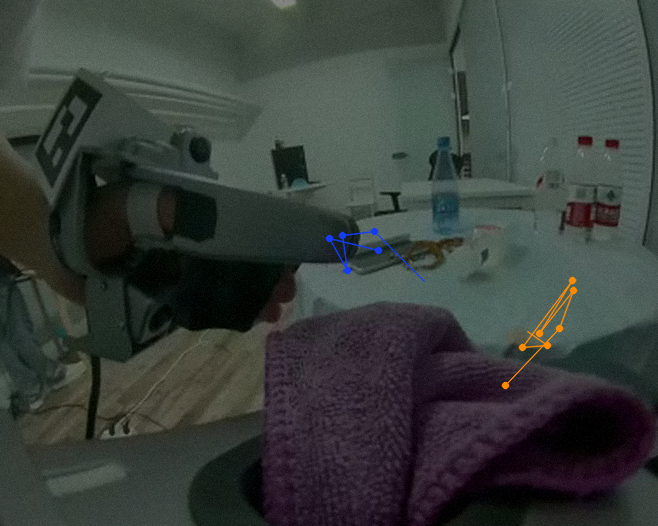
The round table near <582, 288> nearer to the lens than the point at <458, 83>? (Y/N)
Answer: Y
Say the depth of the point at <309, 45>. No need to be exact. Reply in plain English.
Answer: I'd estimate 3.1 m.
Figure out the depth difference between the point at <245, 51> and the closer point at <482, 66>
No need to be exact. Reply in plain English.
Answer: 1.8 m.
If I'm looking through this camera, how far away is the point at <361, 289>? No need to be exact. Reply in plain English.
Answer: About 0.4 m.
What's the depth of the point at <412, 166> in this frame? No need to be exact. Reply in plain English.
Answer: Approximately 3.3 m.
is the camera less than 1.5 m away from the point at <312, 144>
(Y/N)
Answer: N
